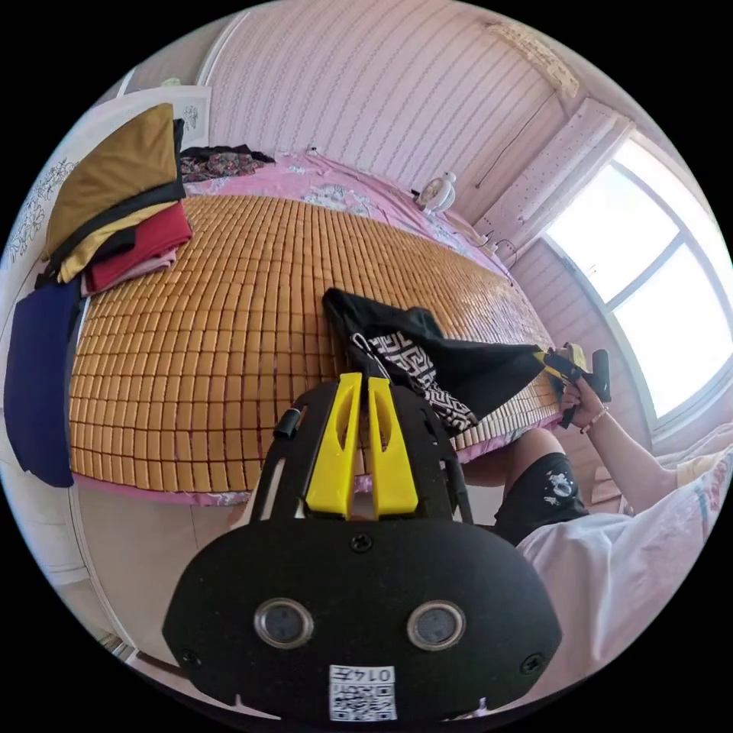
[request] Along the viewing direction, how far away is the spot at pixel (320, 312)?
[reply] 46.4cm
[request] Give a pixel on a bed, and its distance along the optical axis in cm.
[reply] (228, 306), 37.4cm
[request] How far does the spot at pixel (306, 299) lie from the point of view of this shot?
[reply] 46.6cm
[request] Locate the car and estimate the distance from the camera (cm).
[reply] No car in view, so I can't say.
